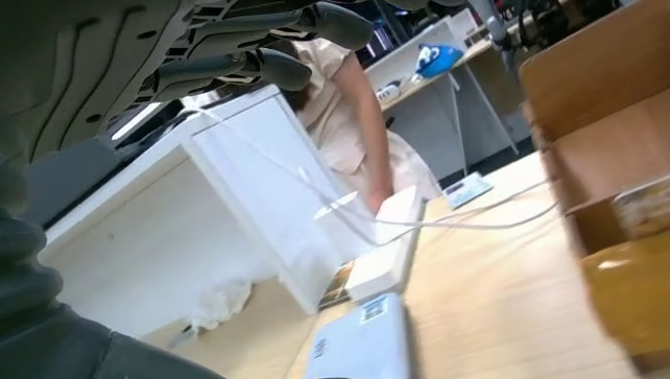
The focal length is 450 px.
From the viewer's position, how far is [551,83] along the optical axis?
0.295m

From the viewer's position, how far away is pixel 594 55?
282 mm

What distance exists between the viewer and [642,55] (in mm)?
276

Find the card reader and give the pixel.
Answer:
(365, 349)

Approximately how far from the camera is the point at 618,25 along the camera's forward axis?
27.1 centimetres

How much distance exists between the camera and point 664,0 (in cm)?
25.9

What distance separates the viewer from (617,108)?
293 mm
